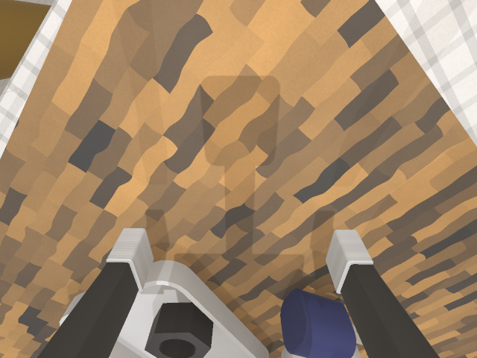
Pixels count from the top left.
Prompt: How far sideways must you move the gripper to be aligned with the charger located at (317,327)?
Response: 4.4cm to the right

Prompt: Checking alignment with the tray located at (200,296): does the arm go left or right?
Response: Left

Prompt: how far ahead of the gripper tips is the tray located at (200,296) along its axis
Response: 1.1cm

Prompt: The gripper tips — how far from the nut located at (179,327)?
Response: 8.5cm

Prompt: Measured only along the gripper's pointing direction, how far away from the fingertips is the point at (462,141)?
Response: 2.8cm

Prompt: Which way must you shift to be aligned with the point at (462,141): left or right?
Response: Right

